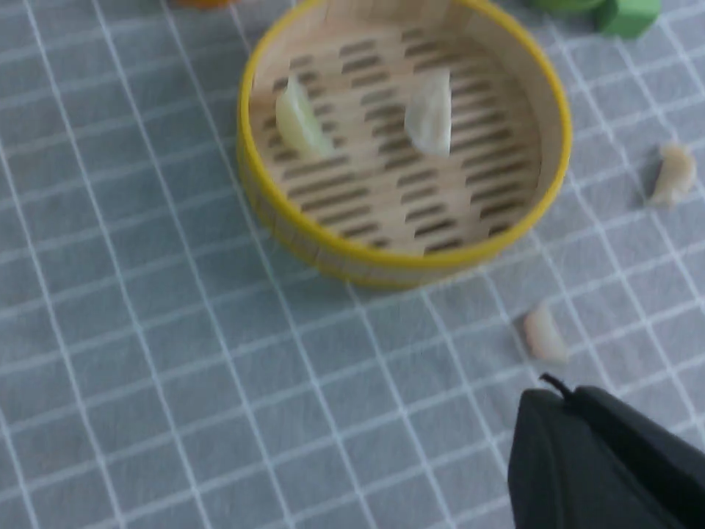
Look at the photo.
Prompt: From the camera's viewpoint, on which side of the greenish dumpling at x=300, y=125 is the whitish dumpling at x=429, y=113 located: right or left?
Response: Right.

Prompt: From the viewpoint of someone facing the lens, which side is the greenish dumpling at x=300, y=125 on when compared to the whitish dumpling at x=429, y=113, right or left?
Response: Right.

